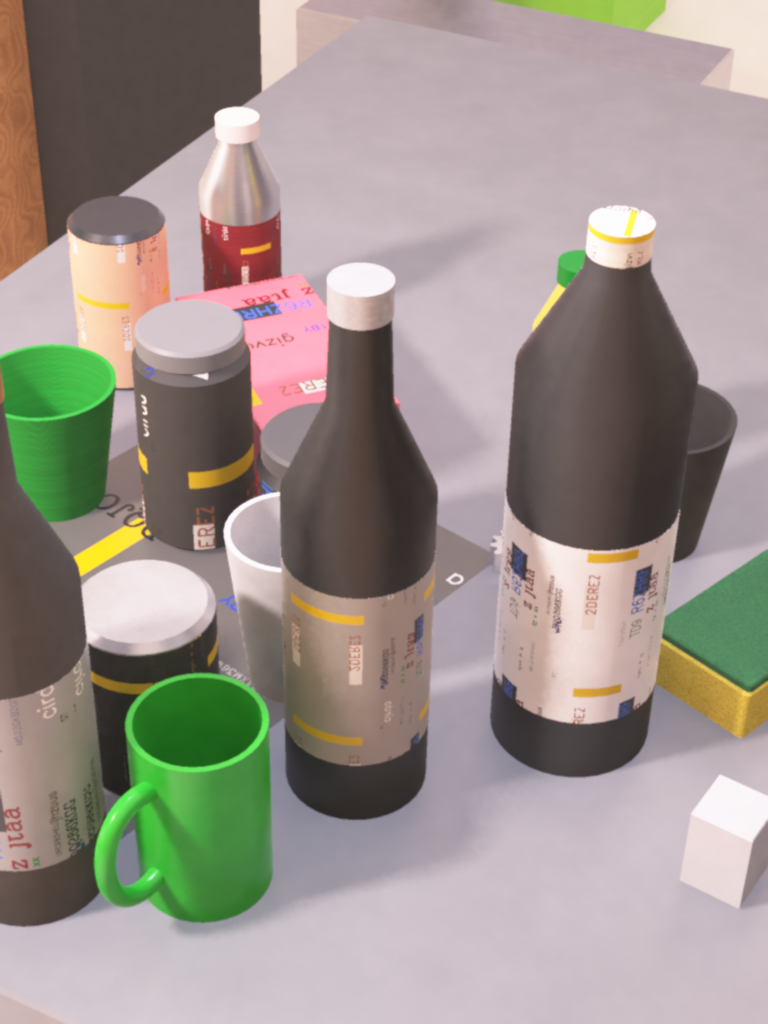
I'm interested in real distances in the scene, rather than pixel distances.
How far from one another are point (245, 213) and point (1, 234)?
1.130 m

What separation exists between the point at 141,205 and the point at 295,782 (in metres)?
0.464

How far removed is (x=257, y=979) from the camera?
863mm

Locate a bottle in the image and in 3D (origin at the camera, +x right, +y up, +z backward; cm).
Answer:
[591, 510], at (10.0, 0.1, -86.8)

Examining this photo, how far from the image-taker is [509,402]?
4.159 feet

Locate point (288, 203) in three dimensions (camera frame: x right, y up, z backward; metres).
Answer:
(-0.079, 0.256, -1.503)

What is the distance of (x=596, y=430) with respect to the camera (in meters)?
0.840

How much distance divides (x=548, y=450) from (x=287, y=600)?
147 millimetres

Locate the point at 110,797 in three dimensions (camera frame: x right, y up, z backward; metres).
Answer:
(-0.145, -0.151, -0.957)

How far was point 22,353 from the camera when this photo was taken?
1150 mm

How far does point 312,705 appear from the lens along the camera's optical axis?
0.907m

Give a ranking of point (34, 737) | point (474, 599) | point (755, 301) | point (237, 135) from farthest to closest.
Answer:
point (755, 301), point (237, 135), point (474, 599), point (34, 737)

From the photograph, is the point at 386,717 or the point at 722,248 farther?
the point at 722,248

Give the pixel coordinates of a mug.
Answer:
(196, 809)

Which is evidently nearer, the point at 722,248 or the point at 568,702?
the point at 568,702

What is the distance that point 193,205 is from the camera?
149.7cm

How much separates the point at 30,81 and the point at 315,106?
73.5 centimetres

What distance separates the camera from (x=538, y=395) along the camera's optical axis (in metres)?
0.849

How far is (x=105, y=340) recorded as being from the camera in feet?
4.079
